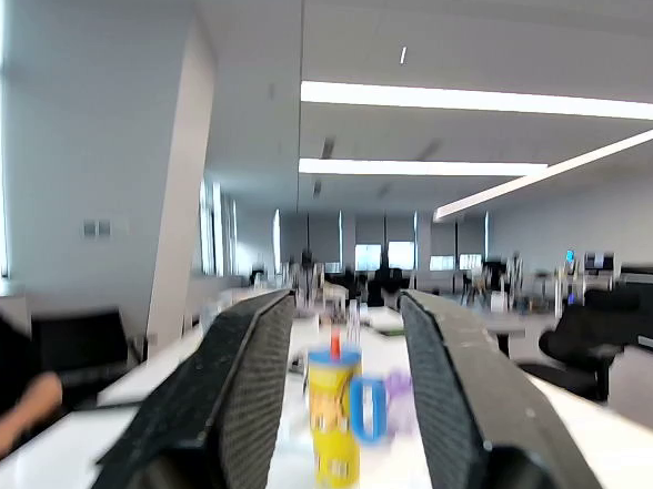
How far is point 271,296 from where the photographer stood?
84 mm

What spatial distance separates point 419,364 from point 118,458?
60 mm

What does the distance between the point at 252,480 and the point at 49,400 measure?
126.9 cm

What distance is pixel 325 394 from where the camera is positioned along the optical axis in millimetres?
458

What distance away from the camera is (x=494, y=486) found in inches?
1.88

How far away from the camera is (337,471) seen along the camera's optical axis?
0.46 m

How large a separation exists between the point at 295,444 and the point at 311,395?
15.7cm

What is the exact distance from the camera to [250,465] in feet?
0.21

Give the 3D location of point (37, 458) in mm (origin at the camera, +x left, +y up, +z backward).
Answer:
(521, -385, -589)

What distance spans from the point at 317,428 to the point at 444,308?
466mm

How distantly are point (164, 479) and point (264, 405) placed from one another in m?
0.03

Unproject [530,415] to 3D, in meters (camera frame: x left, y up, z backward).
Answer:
(-0.033, -0.027, -0.050)

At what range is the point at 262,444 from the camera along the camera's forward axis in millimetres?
70

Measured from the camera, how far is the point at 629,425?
60.7cm

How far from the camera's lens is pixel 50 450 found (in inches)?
24.27

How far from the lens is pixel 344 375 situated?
0.46m

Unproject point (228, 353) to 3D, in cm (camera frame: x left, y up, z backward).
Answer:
(1.9, -2.1, -6.4)
